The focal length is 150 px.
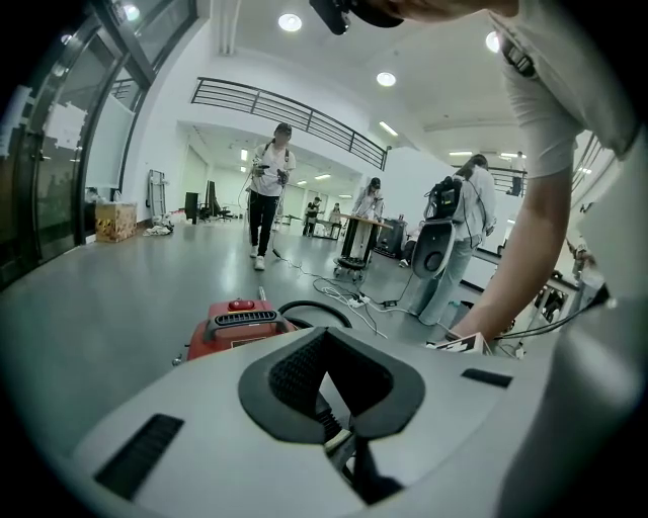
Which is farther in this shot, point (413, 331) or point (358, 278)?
point (358, 278)

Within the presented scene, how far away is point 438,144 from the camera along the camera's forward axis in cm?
590.2

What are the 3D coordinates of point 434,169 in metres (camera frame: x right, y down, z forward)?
(3.253, -2.577, 3.593)

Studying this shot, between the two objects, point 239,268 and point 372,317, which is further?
point 239,268

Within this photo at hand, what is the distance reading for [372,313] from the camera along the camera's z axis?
4.204 feet

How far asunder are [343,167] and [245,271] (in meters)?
4.618

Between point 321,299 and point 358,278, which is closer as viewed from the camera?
point 321,299

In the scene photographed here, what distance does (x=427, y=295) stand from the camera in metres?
1.281

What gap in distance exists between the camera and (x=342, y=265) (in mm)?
1859

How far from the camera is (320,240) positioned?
183.67 inches

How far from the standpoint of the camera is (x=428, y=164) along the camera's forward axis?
12.276 feet

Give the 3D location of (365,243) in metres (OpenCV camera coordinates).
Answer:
(0.744, -0.239, 2.789)

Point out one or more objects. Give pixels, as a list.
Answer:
- vacuum (238,327)

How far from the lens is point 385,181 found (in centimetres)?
510.4

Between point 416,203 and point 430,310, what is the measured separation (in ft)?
13.052

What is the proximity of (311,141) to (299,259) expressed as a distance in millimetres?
3576

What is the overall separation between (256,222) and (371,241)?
1.816 metres

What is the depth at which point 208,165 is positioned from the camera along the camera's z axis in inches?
223.56
